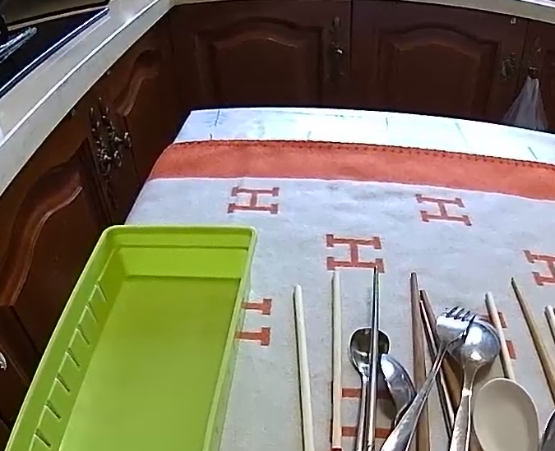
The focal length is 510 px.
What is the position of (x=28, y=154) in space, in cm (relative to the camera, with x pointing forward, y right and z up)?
(45.9, -24.4, 8.2)

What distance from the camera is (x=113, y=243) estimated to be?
0.379 metres

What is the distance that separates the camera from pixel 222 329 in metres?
0.349

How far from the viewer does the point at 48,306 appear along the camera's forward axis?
53.6 centimetres

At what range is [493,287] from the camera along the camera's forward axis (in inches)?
14.83

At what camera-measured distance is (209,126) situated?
0.613m

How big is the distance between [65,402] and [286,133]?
395 millimetres

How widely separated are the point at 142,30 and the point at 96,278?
1.867 ft

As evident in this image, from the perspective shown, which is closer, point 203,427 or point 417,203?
point 203,427

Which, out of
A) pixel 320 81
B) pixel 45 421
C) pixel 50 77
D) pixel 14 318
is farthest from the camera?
pixel 320 81

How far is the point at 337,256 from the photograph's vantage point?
410 millimetres

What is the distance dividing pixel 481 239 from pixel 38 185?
0.456 meters

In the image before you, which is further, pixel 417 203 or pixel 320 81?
pixel 320 81

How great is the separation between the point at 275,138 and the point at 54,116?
0.819 ft

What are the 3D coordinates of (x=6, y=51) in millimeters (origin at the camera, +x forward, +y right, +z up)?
(670, -407, 291)

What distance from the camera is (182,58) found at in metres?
1.035

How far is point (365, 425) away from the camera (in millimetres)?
280

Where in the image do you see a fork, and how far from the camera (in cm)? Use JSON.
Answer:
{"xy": [428, 384], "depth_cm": 29.8}

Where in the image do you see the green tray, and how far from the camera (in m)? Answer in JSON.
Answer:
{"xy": [132, 416], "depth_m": 0.295}
